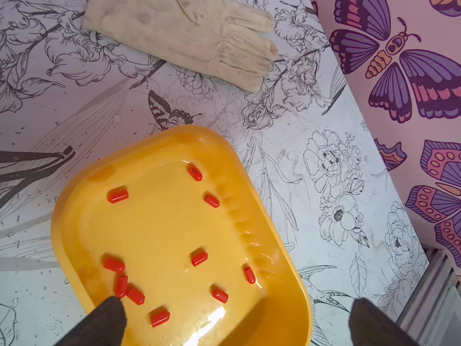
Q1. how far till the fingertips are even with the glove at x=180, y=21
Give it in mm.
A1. 308

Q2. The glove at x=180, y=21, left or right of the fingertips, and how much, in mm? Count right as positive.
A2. -74

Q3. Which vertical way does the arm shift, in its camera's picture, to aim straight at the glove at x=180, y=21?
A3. up

